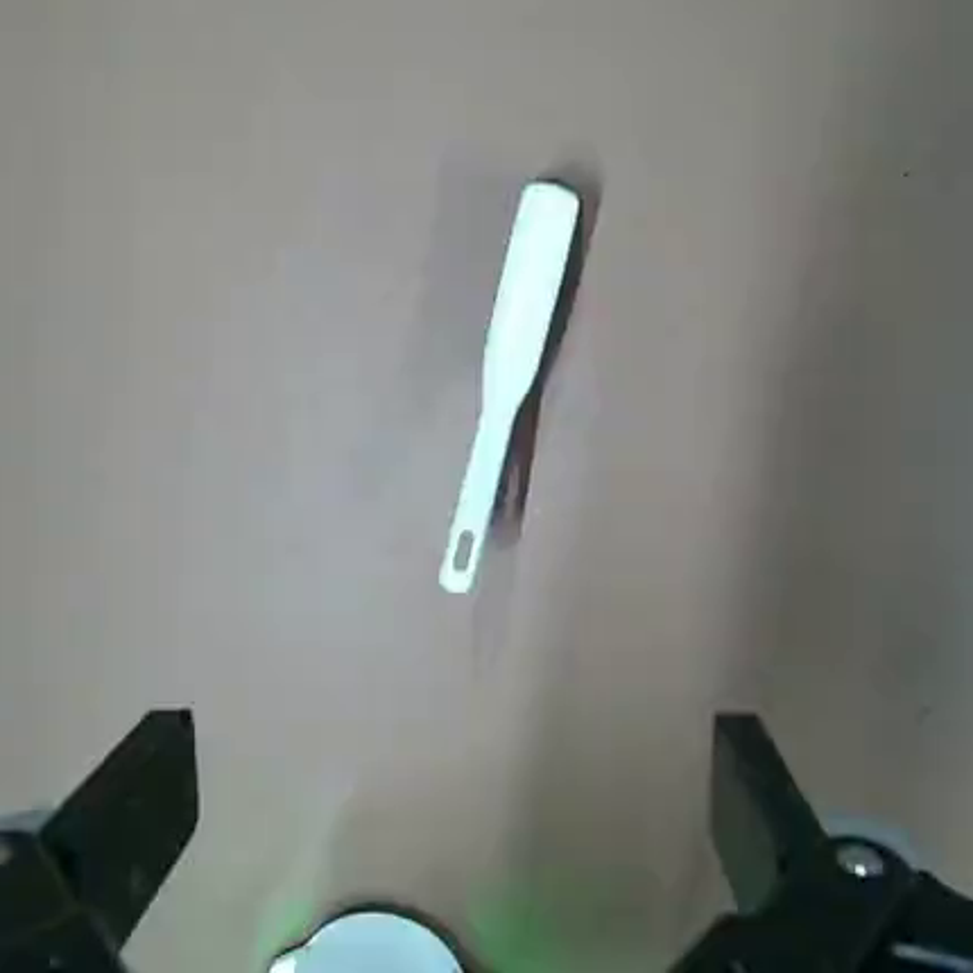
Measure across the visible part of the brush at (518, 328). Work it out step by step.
True size ≈ 27.3 cm
Endpoints: (453, 591), (555, 185)
Size in the image = √((555 - 453)² + (591 - 185)²) = 419 px
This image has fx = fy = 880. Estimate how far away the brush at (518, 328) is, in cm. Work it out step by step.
Distance from the camera = focal length × true size / size in the image = 880 × 27.3 / 419 = 57.3 cm
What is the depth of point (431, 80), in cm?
60.9
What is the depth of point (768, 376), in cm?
62.4
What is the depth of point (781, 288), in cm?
61.3
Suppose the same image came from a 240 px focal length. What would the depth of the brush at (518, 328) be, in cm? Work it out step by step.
Distance from the camera = focal length × true size / size in the image = 240 × 27.3 / 419 = 15.6 cm
